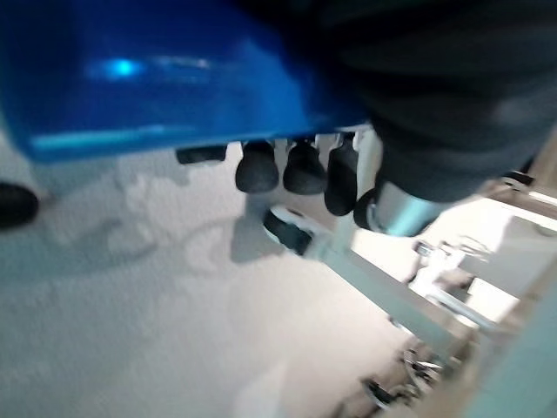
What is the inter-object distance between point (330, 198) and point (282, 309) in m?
0.673

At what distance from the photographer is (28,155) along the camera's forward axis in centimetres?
6.0

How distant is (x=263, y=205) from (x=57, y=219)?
13.06 inches

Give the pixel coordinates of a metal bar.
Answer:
(383,296)

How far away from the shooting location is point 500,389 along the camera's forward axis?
0.168m

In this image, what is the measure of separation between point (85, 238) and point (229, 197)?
0.231m

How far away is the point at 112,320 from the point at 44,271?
0.144 m

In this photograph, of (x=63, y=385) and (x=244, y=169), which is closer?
(x=244, y=169)

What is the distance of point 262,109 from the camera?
7.4cm

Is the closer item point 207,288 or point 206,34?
point 206,34

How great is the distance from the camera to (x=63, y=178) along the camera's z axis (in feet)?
1.179

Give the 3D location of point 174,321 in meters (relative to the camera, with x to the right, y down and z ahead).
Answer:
(-0.229, 0.204, 0.566)

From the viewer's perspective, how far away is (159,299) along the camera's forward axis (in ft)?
1.709

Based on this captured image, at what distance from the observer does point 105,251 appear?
42.9cm

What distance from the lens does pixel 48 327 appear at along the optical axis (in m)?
0.425

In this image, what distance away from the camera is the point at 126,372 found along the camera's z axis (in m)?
0.547

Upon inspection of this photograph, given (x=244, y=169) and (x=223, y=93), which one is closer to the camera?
(x=223, y=93)

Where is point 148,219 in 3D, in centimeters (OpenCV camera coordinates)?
(-22.3, -0.8, 44.5)
